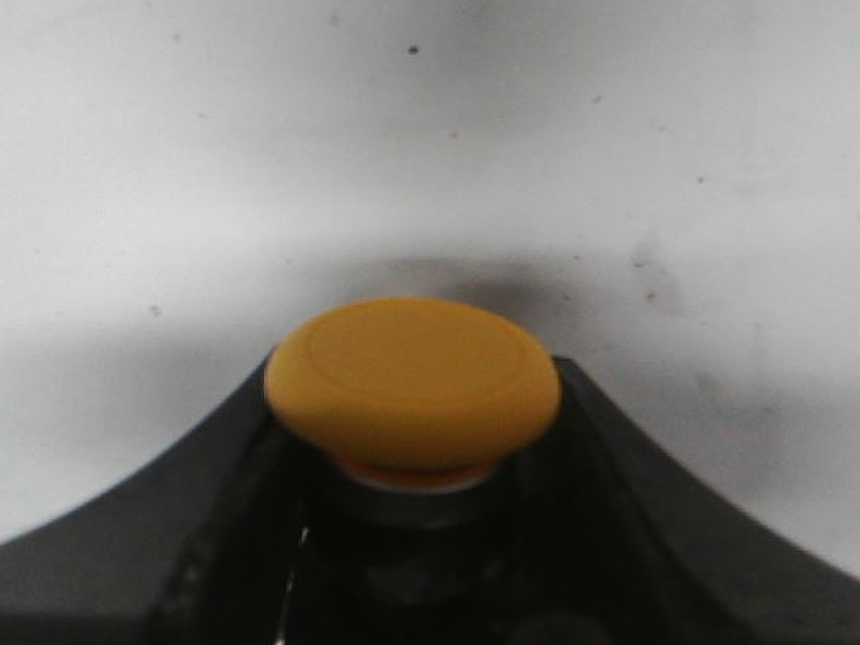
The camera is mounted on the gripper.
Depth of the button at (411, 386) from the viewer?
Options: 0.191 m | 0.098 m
0.098 m
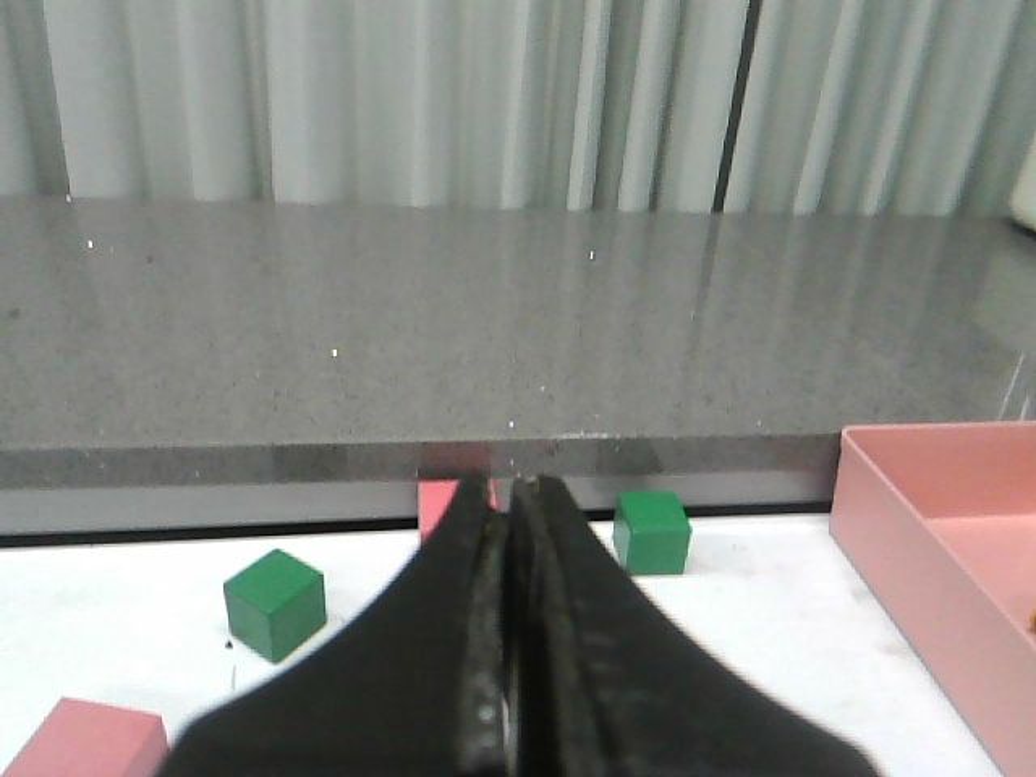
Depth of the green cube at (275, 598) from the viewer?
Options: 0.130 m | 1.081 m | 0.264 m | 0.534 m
0.534 m
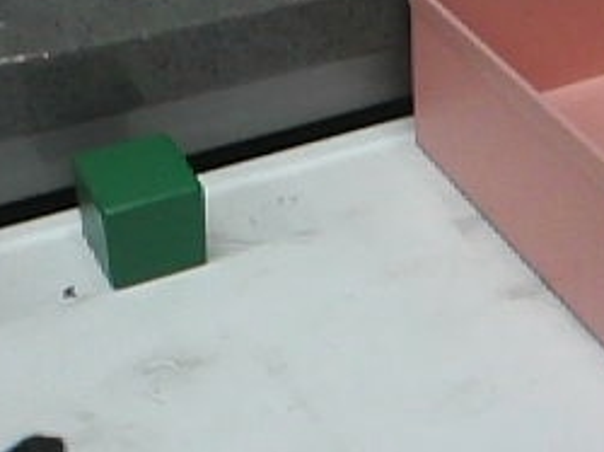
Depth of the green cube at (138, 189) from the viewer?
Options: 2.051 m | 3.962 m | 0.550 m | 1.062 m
0.550 m
